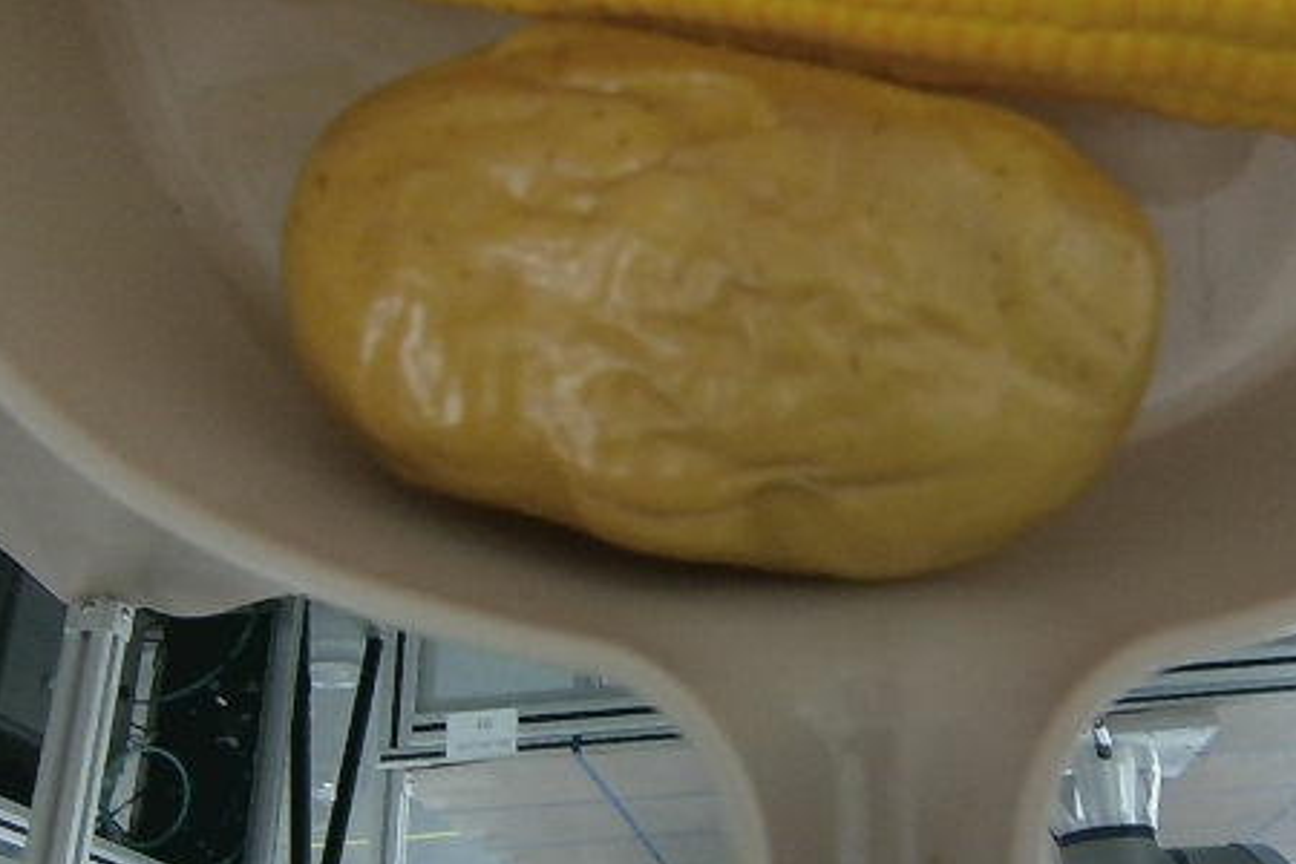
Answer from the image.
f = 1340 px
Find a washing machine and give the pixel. No washing machine in this image
